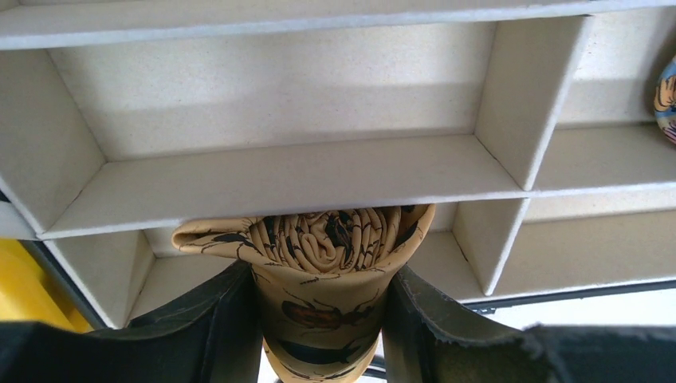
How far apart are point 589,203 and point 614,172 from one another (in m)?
0.07

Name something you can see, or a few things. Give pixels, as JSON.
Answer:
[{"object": "rolled tan-gold tie", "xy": [319, 240]}]

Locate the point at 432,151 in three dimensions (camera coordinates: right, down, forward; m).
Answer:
(0.037, -0.017, 0.141)

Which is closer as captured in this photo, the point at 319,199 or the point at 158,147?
the point at 319,199

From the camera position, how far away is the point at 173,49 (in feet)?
0.40

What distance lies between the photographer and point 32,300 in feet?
0.37

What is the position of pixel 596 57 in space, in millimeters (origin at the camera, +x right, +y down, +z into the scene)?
(102, -54, 137)

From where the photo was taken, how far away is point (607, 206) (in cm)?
18.9

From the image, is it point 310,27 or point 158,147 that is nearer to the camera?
point 310,27

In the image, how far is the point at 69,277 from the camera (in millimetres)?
124

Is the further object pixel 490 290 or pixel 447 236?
pixel 447 236

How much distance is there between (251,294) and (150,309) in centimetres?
8.4

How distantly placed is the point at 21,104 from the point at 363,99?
0.370 ft

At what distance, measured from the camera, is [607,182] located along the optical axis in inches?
4.86

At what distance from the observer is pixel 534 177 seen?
0.12m

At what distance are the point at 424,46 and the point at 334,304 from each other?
9.9cm

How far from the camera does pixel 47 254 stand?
11.4 cm

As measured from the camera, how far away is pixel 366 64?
130 mm
